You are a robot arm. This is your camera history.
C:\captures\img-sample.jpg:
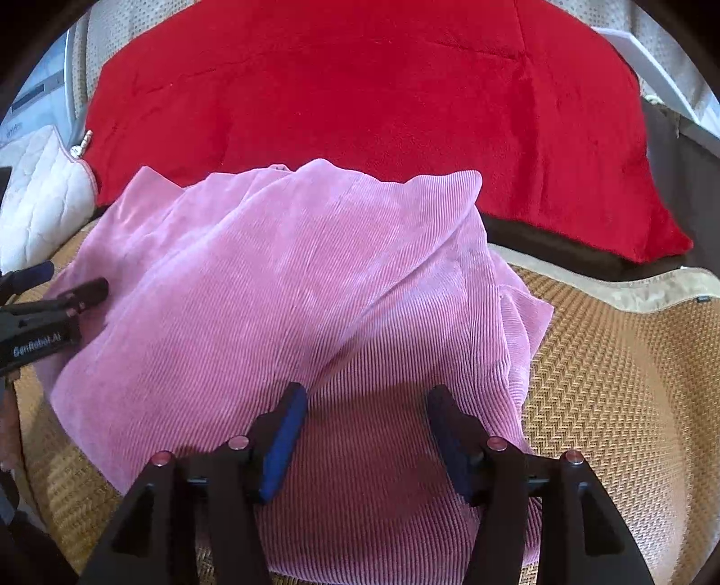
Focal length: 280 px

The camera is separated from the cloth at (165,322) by 11.6 cm.
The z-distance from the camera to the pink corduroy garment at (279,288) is 14.1 cm.
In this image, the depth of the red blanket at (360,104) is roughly 26.9 cm.
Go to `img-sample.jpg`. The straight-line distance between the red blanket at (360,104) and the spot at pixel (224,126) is 19.5 cm.
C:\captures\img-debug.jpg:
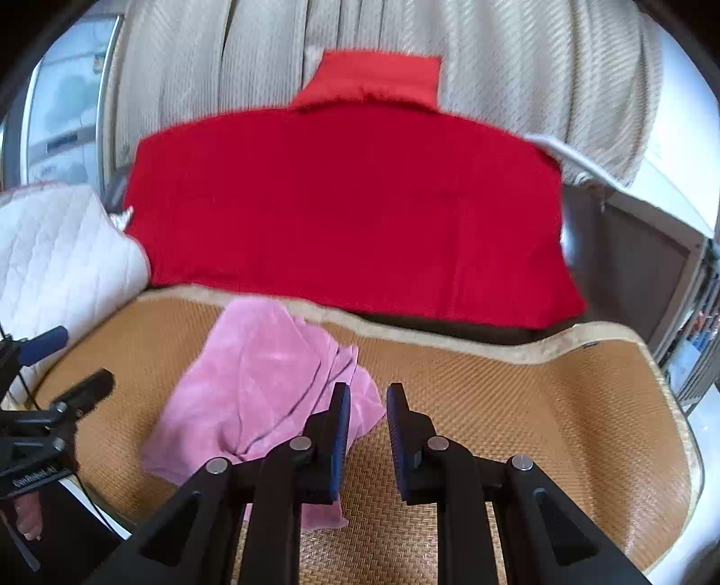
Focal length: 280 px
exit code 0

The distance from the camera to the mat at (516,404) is 38.4 cm.
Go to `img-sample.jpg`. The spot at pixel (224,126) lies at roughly 28.9 cm from the camera.
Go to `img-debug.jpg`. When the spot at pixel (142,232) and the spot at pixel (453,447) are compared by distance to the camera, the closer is the spot at pixel (453,447).
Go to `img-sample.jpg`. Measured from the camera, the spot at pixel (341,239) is 16.0 cm away.
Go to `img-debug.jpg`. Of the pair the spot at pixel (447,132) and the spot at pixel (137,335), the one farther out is the spot at pixel (447,132).
